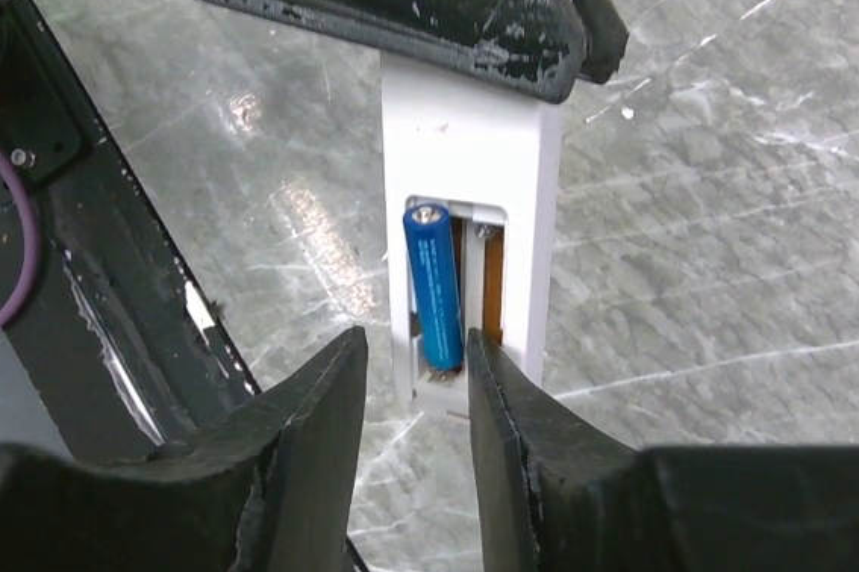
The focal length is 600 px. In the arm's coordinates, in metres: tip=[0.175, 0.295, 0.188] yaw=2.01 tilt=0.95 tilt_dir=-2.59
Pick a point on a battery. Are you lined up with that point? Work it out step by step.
Battery: pixel (429, 220)
Where the gripper would land, going straight down: (414, 344)
Gap right in the picture ~ 0.008 m
Gap up in the picture ~ 0.028 m
Picture right, in the arm's axes = (cos(yaw), sin(yaw)) = (cos(2.01), sin(2.01)) = (-0.425, 0.905)
Picture up, in the arm's axes = (-sin(yaw), cos(yaw)) = (-0.905, -0.425)
Move = gap right * picture right + gap up * picture up = 0.008 * (-0.425, 0.905) + 0.028 * (-0.905, -0.425) = (-0.029, -0.005) m
Target = tip + move = (0.175, 0.295) + (-0.029, -0.005) = (0.146, 0.290) m
Distance to move = sqrt((-0.029)**2 + (-0.005)**2) = 0.029 m
Lined up (within 0.02 m)? 0.029 >= 0.02, so no
